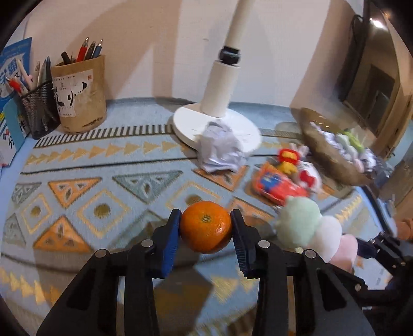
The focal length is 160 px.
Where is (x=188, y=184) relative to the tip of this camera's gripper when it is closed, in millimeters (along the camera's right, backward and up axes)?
(-18, -53, 21)

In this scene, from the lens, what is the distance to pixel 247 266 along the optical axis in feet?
0.206

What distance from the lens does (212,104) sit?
0.263m

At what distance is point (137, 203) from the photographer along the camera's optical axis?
0.152 meters

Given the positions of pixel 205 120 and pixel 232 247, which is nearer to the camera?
pixel 232 247

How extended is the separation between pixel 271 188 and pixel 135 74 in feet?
1.000

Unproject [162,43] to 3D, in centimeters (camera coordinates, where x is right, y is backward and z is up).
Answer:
(-7.7, -21.0, 23.4)

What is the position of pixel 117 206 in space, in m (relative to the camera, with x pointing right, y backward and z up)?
(-0.089, -0.143, -0.035)

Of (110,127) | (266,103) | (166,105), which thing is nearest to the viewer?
(110,127)

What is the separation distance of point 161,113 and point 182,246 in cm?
24.0

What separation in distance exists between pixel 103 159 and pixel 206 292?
19.2cm

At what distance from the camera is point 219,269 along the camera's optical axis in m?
0.125

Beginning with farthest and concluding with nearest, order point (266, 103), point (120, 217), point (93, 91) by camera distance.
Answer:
1. point (266, 103)
2. point (93, 91)
3. point (120, 217)

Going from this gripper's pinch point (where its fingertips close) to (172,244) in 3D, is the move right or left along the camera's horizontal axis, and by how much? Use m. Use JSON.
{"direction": "left", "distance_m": 0.018}

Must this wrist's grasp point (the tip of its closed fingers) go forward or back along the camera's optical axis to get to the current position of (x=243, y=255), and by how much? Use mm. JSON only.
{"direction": "back", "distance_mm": 60}

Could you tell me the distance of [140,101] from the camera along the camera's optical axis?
11.18 inches

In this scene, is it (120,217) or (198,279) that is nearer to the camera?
(198,279)

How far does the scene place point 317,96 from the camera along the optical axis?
15.46 inches

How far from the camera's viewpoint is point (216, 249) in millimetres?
100

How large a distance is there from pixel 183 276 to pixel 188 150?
16.2 centimetres

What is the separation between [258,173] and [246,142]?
0.175 ft

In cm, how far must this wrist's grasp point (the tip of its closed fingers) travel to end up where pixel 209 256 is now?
4.2

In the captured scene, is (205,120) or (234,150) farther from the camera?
(205,120)

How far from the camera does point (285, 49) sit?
0.259 metres

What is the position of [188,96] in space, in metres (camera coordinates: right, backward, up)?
(-0.034, -0.312, 0.165)

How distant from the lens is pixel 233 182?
20.2 cm

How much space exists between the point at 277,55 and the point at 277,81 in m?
0.074
